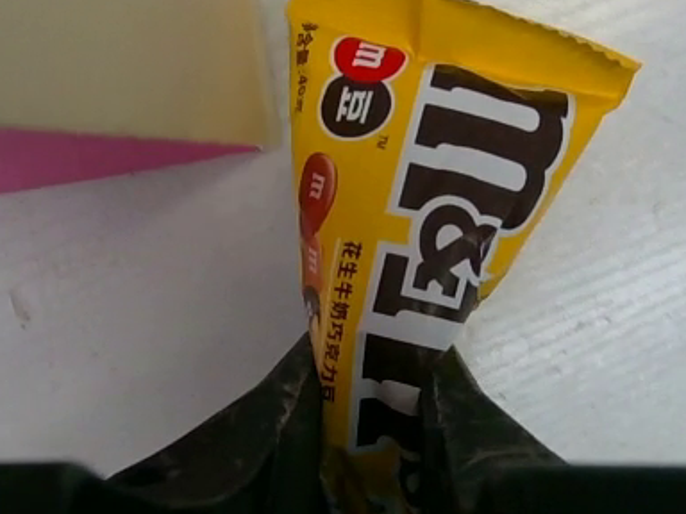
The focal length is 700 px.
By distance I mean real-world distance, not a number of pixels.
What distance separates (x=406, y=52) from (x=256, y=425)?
0.221ft

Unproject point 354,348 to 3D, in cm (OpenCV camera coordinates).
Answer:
(0.2, 1.6, 12.4)

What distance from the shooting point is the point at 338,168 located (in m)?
0.124

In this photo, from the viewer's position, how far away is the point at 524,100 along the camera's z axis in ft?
0.394

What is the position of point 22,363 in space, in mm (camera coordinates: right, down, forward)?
(-71, 24, 162)

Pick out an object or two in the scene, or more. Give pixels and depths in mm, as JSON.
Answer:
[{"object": "yellow candy packet", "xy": [438, 193], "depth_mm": 121}]

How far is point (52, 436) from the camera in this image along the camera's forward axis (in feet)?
0.539

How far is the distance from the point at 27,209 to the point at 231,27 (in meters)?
0.064

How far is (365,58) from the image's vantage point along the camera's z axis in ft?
0.401

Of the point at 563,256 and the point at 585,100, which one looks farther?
the point at 563,256

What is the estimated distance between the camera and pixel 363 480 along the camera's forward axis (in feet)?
0.409

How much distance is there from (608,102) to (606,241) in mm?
40

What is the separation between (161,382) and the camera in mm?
161

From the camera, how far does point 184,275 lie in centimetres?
15.7

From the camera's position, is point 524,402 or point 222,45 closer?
point 222,45

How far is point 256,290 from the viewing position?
15.7 cm
